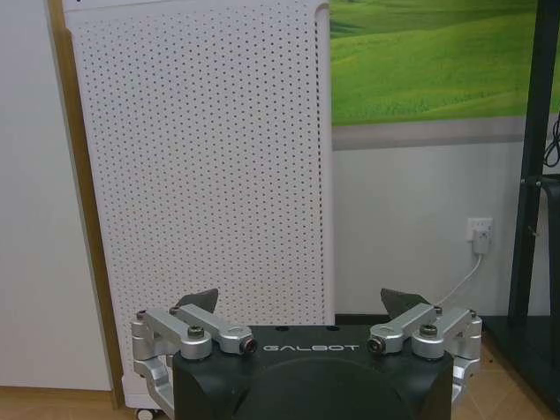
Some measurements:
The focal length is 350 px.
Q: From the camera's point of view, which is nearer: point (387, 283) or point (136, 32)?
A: Point (136, 32)
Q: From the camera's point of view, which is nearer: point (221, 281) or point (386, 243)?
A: Point (221, 281)
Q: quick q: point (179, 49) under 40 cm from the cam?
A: No
